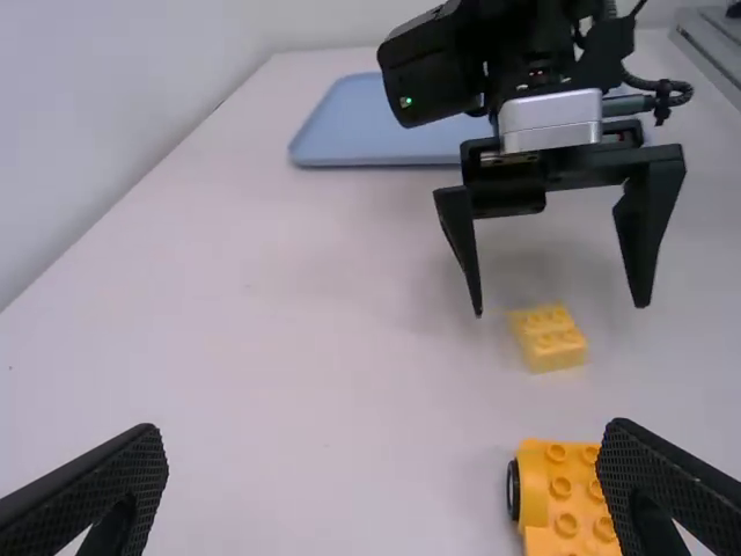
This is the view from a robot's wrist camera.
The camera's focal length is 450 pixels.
Q: From the wrist camera view, is the yellow block at [564, 516] on the gripper's left side? Yes or no?
A: no
Q: how far forward must the claw go to be level with the yellow block at [564, 516]
Answer in a sentence.
A: Along where the gripper points, the separation between its tips and the yellow block at [564, 516] is 6.1 centimeters.
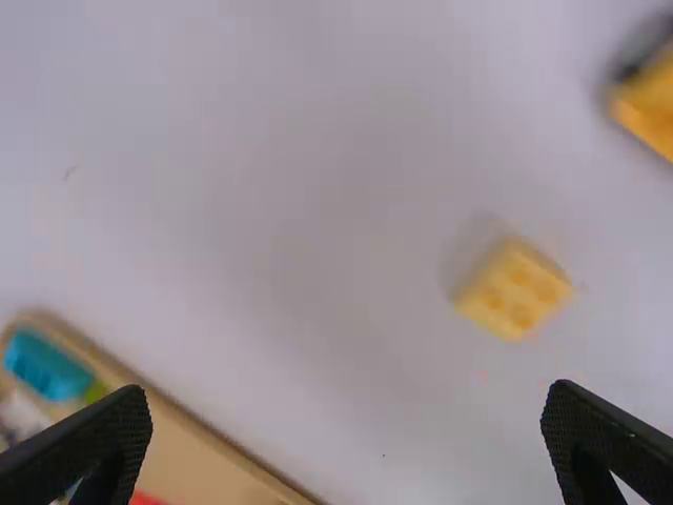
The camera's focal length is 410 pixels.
Q: From the wrist camera view, is the yellow studded block at [517, 288] on the gripper's left side? Yes or no?
A: no
Q: how far forward must the claw go to be level with the yellow studded block at [517, 288]
Answer in a sentence.
A: Along where the gripper points, the separation between its tips and the yellow studded block at [517, 288] is 8.9 centimeters.
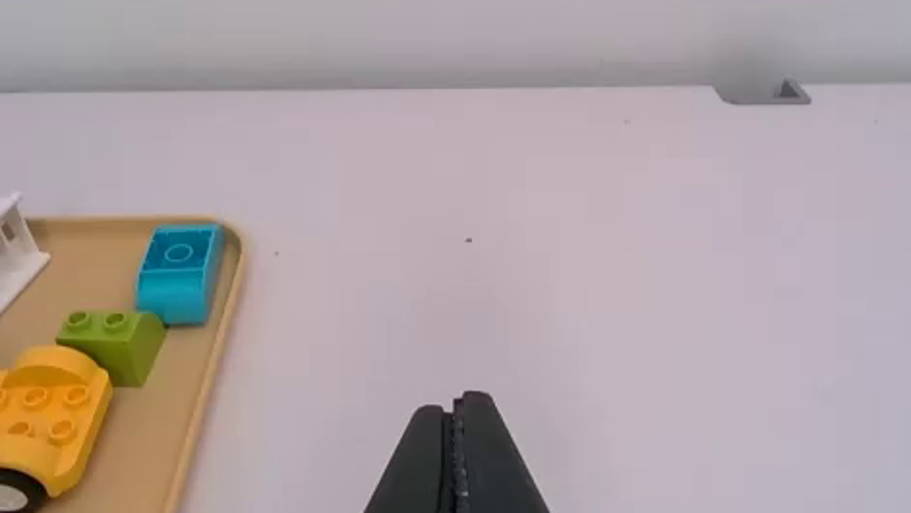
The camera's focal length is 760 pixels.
Q: From the wrist camera view, is the green block at [120, 341] on the gripper's left side? Yes or no?
A: yes
Q: how far forward must the claw go to be level with the green block at [120, 341]
Answer in a sentence.
A: Along where the gripper points, the separation between its tips and the green block at [120, 341] is 18.3 centimeters.
